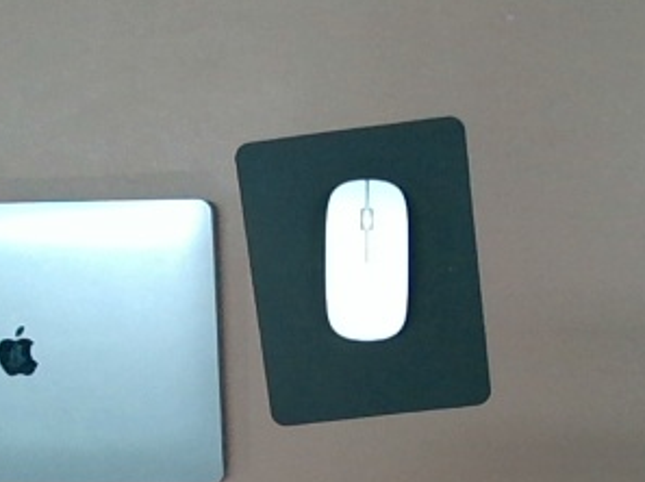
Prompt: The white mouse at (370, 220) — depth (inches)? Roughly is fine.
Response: 23 inches

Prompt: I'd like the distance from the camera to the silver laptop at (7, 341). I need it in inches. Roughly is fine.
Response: 25 inches

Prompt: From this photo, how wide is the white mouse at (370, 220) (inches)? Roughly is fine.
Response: 2 inches

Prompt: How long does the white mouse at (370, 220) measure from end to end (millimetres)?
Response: 113 millimetres

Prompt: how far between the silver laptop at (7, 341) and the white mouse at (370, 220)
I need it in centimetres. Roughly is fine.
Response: 28 centimetres

